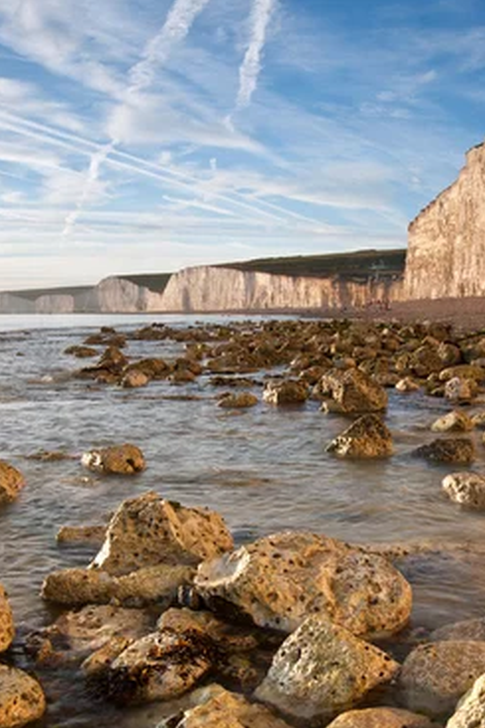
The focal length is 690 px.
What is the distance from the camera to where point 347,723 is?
310 centimetres

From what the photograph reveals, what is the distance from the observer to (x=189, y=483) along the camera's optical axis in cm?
875

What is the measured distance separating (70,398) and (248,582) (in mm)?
14558

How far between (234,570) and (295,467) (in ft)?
15.8

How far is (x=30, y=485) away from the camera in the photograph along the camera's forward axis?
8.66 m

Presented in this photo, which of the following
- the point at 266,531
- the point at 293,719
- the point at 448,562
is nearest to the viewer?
the point at 293,719

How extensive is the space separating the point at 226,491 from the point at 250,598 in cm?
392

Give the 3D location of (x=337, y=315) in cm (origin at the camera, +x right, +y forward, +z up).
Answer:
(1027, 7421, 509)

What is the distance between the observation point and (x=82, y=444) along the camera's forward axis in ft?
38.8

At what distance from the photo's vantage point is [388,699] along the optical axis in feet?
11.3

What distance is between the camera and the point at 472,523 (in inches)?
256

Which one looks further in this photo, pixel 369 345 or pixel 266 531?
pixel 369 345

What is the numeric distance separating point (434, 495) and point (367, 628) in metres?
3.64

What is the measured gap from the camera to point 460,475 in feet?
24.5

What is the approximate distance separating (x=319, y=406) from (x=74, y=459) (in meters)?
6.44

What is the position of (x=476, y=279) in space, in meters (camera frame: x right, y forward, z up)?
(18.86, 55.24, 6.71)

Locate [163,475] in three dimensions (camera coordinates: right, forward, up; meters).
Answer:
(-1.06, 9.23, -1.52)

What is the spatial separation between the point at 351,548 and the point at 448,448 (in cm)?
492

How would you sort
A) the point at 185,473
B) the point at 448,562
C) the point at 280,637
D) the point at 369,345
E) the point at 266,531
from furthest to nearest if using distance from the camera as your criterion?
the point at 369,345
the point at 185,473
the point at 266,531
the point at 448,562
the point at 280,637

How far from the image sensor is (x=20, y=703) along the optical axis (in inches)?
134

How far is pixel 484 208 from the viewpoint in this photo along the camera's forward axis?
175 ft

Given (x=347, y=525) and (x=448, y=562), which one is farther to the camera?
(x=347, y=525)

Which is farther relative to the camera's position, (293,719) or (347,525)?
(347,525)
